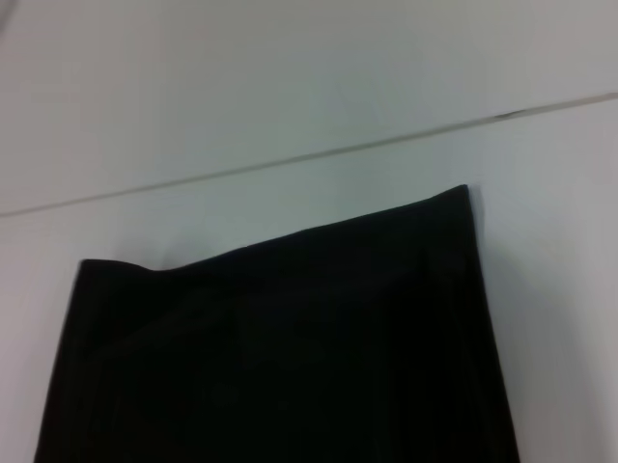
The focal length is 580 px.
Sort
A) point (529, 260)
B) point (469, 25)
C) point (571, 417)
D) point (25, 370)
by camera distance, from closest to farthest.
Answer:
1. point (571, 417)
2. point (529, 260)
3. point (469, 25)
4. point (25, 370)

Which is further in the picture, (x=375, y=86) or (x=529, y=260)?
(x=375, y=86)

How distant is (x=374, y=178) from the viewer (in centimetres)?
35.9

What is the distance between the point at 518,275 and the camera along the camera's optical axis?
28.6 cm

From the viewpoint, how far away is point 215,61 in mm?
512

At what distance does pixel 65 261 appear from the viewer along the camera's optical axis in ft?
1.614

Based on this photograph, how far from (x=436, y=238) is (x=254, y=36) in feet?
0.903

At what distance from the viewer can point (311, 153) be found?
398 mm

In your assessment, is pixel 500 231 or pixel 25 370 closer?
pixel 500 231

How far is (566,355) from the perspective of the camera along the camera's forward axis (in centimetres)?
25.9

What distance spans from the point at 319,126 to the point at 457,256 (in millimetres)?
151

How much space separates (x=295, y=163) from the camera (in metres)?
0.402

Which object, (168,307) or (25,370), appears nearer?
(168,307)

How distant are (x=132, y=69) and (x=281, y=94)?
0.704 ft

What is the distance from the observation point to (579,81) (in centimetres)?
31.6

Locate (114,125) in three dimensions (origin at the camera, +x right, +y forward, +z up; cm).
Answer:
(-18.8, 55.2, 10.1)

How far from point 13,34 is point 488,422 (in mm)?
813

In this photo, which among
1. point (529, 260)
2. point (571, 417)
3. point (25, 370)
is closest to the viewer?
point (571, 417)

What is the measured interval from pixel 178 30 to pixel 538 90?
373 mm

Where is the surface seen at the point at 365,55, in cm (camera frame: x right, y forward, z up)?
(3.6, 41.5, 12.6)

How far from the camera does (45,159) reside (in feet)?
1.944

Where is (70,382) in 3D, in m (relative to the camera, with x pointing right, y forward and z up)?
(-0.154, 0.372, -0.094)

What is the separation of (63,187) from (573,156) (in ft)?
1.450
